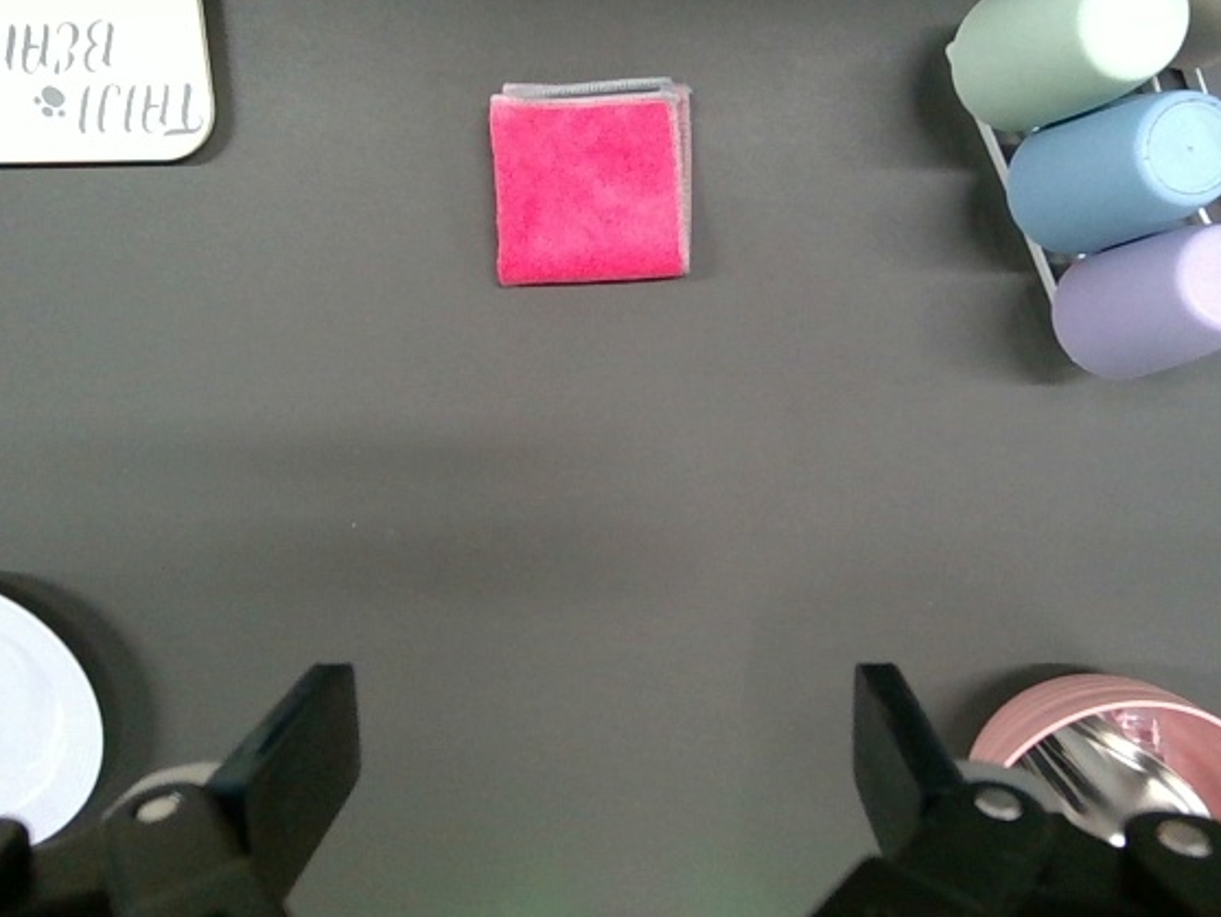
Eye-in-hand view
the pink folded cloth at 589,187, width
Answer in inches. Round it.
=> 5 inches
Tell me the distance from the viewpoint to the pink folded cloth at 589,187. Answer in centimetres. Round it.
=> 52 centimetres
